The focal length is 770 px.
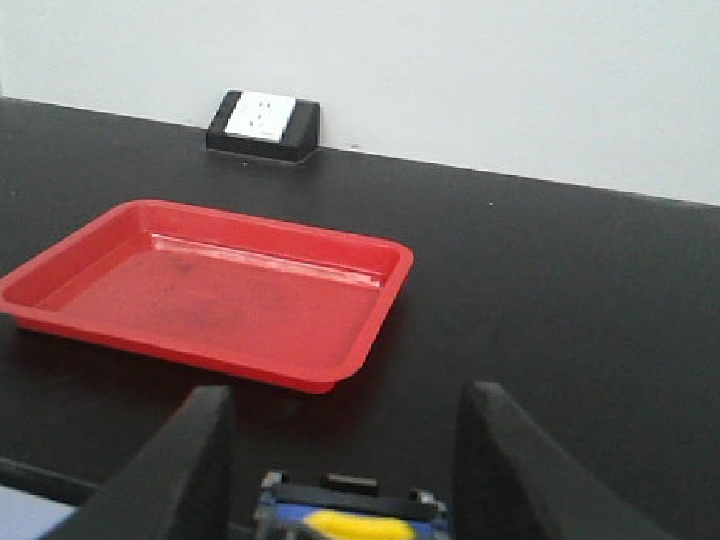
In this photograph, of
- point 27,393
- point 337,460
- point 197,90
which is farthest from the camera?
point 197,90

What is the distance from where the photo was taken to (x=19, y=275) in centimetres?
67.9

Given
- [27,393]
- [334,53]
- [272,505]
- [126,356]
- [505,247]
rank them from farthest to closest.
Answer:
[334,53]
[505,247]
[126,356]
[27,393]
[272,505]

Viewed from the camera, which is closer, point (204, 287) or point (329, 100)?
point (204, 287)

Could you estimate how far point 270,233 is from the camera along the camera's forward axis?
2.674 ft

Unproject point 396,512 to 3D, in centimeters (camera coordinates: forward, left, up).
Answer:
(11.8, -0.5, -3.7)

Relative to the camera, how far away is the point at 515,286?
797 millimetres

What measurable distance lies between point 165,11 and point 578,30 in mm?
602

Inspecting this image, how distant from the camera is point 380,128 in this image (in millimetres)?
1135

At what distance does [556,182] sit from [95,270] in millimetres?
648

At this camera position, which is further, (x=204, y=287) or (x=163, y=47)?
(x=163, y=47)

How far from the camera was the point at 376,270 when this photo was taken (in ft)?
2.60

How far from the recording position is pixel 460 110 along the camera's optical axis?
1.09 m

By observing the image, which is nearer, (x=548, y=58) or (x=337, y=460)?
(x=337, y=460)

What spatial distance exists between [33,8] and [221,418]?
1.29 metres

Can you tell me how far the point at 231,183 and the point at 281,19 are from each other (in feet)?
0.91

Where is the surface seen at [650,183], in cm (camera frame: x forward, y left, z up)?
(106.4, -39.9, 11.9)

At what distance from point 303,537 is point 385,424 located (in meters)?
0.48

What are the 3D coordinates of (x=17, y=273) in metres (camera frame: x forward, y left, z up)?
(0.682, 0.306, -0.003)

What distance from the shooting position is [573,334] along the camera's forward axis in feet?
2.35

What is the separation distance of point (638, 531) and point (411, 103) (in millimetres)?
1062

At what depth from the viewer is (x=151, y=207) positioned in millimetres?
841

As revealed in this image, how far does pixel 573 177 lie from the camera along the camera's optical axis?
3.569 feet
